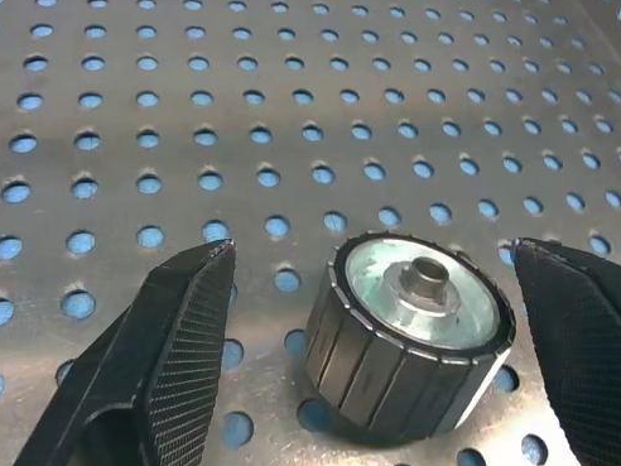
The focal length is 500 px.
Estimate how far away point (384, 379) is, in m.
0.107
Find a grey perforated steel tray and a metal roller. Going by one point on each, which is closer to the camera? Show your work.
Grey perforated steel tray: pixel (155, 76), depth ≈ 19.4 cm
Metal roller: pixel (410, 330), depth ≈ 10.5 cm
Compare the depths: 10.5 < 19.4
Closer: metal roller
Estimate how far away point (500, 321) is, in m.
0.113
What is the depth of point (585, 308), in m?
0.076
